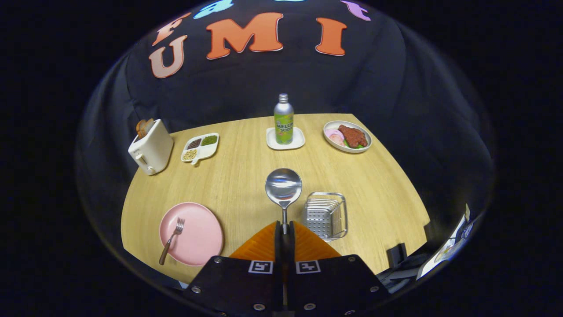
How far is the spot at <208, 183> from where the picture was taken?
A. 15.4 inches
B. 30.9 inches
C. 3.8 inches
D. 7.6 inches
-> A
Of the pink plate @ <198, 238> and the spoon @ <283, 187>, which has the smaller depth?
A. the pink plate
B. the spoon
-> B
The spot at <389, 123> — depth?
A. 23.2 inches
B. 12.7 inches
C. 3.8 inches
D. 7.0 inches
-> A
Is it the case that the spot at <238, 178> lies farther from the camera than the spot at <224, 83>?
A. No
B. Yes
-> A
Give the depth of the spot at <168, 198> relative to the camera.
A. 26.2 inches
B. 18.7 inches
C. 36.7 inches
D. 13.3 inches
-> D
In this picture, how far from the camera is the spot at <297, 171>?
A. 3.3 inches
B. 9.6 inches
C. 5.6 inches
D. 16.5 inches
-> D
